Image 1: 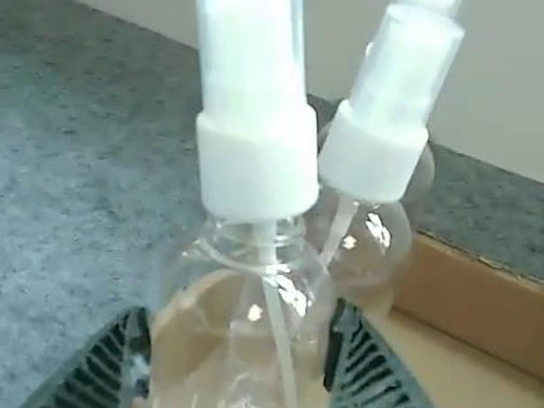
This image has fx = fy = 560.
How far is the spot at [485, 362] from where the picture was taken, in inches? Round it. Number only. 9
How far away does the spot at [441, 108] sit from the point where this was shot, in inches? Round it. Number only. 15
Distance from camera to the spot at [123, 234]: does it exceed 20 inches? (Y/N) N
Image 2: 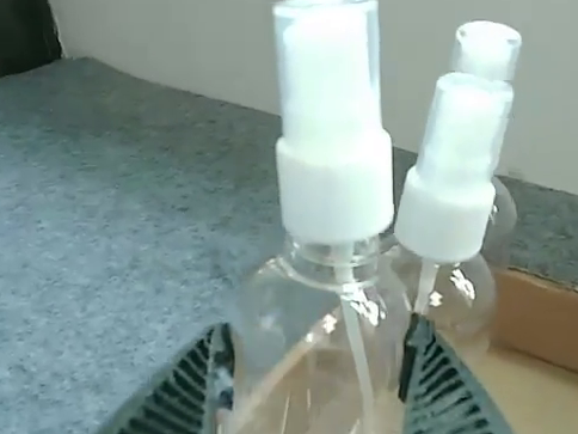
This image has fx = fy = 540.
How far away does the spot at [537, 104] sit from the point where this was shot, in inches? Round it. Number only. 13
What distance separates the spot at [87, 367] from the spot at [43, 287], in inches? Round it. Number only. 3
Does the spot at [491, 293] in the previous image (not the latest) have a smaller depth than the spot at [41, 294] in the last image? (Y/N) Y
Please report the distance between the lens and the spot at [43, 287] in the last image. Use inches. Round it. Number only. 12
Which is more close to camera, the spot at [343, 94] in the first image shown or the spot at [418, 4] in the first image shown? spot at [418, 4] in the first image shown
